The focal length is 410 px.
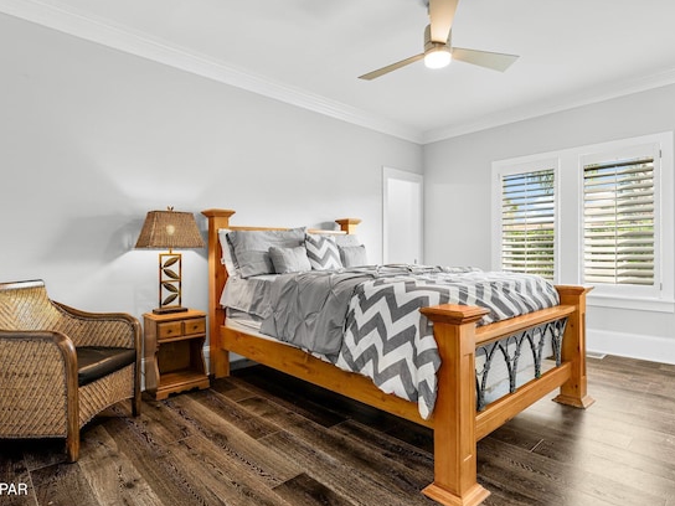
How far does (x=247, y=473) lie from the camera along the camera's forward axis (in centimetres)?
202

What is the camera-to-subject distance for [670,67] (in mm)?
3849

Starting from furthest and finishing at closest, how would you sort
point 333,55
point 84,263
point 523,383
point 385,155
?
point 385,155 → point 333,55 → point 84,263 → point 523,383

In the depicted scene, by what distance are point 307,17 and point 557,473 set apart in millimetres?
3229

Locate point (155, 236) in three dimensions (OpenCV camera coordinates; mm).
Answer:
(-1309, -121, 2940)

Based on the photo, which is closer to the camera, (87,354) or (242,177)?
(87,354)

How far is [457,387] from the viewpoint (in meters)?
1.77

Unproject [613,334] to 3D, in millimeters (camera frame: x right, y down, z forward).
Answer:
(2865, 842, 4280)

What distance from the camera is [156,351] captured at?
3.06 meters

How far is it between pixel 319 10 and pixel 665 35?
2.77 m

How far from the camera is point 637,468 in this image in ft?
6.77

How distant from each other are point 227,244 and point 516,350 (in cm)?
239

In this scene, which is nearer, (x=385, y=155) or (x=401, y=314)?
(x=401, y=314)

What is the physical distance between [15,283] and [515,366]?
3052mm

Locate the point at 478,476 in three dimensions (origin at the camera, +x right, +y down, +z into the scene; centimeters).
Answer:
(68, 108, 199)

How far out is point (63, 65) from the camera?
292cm

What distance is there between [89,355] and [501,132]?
497cm

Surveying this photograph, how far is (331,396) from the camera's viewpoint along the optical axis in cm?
307

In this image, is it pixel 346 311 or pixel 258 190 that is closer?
pixel 346 311

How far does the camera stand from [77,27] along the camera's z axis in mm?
2955

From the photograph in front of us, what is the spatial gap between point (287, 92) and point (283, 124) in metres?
0.33

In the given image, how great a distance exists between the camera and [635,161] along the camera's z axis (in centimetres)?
412

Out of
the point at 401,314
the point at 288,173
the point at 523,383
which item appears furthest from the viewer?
the point at 288,173
